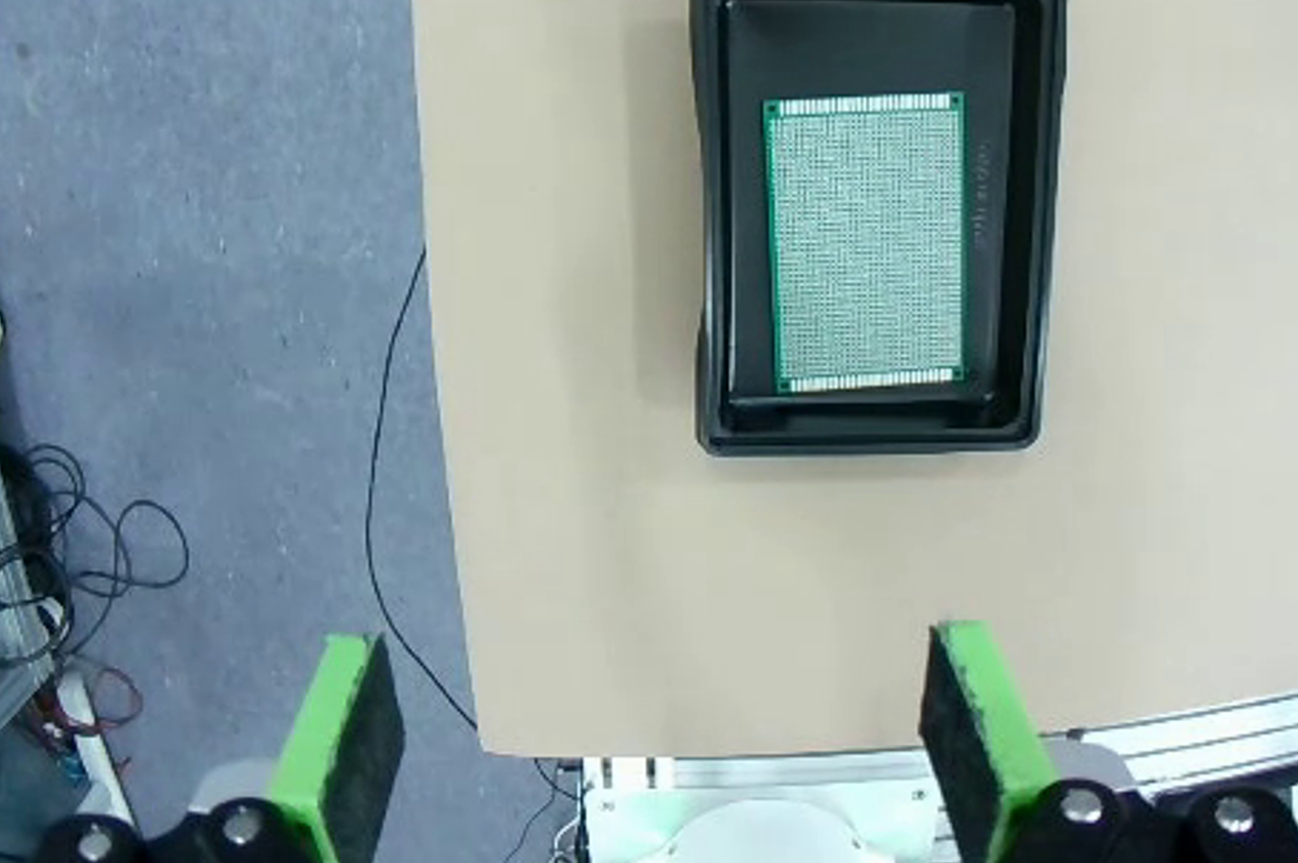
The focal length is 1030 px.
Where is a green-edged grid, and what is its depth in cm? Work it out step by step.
Location: (867, 167)
Endpoints: (863, 98), (876, 386)
Apparent size = √((876 − 863)² + (386 − 98)²) = 288 px
Actual size ≈ 11.8 cm
Distance from the camera = focal length × actual size ÷ apparent size = 1030 × 11.8 ÷ 288 = 42.2 cm
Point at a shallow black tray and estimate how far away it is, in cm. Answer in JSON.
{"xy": [784, 24], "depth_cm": 38.1}
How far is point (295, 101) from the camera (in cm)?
122.6
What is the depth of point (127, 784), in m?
1.573
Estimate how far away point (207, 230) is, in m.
1.277
